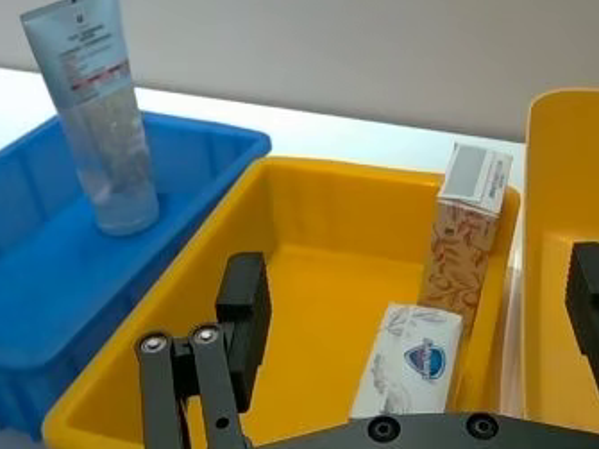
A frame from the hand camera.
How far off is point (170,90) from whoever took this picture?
~0.726 m
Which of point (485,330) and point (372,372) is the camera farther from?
point (485,330)
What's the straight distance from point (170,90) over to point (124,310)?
~0.381 m
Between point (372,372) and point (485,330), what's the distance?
~0.090 m
